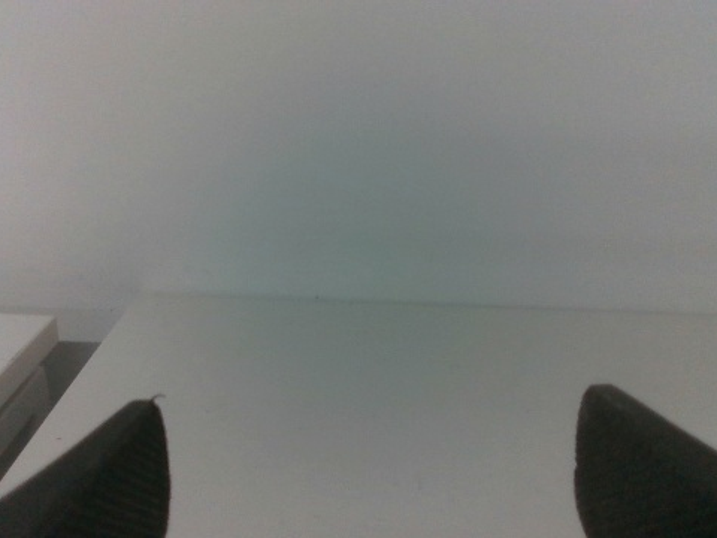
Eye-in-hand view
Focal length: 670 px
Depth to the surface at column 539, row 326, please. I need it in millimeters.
about 617 millimeters
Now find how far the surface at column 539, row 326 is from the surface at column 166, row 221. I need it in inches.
about 14.1 inches
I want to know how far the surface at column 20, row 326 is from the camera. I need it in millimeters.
about 592 millimeters
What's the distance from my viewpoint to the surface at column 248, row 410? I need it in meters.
about 0.483 meters
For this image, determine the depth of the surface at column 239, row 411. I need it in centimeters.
about 48.0 centimeters
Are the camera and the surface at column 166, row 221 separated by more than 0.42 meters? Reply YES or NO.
YES
